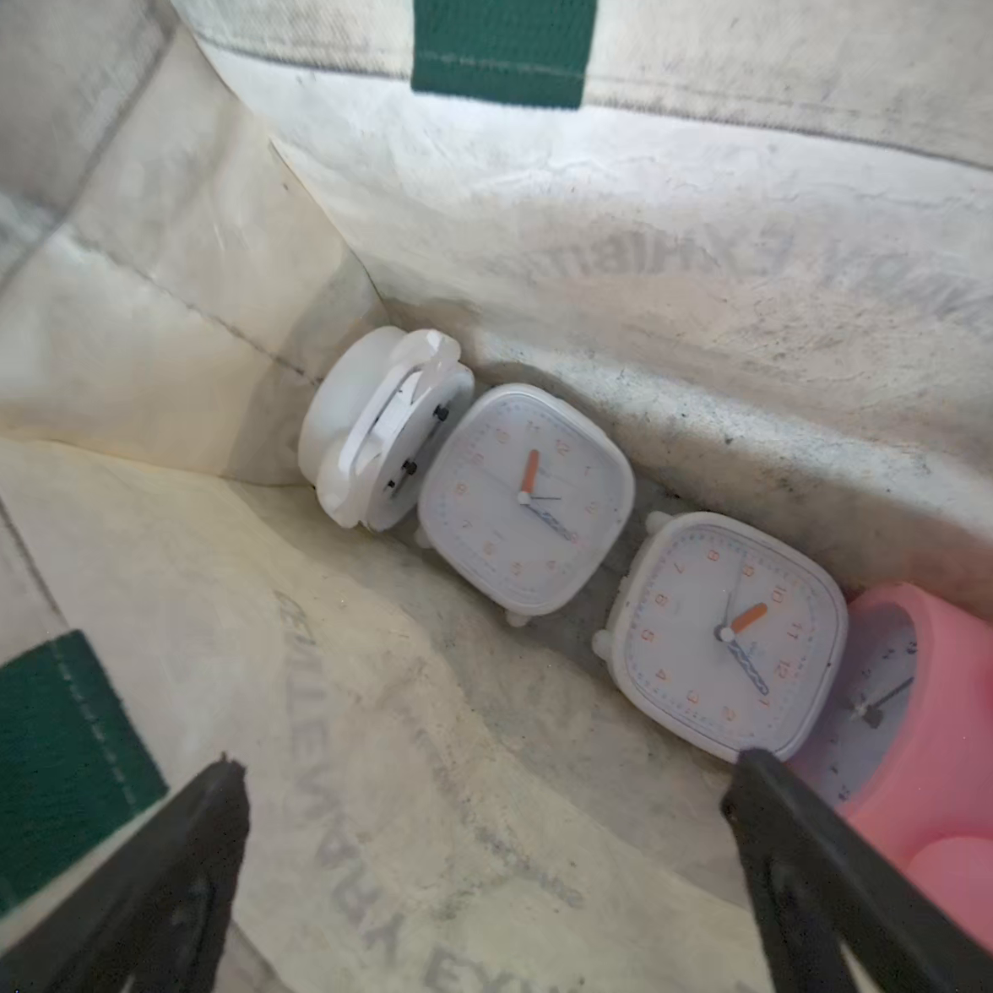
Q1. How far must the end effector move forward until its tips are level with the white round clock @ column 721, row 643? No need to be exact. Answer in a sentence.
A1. Moving straight along its axis, the tool tip reaches the level of the white round clock @ column 721, row 643 after 0.13 meters.

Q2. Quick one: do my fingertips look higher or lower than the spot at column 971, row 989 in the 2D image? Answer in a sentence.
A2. In the 2D image, the fingertips appear higher than the spot at column 971, row 989.

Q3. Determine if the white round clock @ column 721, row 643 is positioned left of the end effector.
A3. Nope.

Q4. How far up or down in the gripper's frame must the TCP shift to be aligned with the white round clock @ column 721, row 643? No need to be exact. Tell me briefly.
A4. It's 0.09 meters down in the gripper's frame.

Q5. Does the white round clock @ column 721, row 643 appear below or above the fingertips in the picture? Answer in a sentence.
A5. In the picture, the white round clock @ column 721, row 643 is above the fingertips.

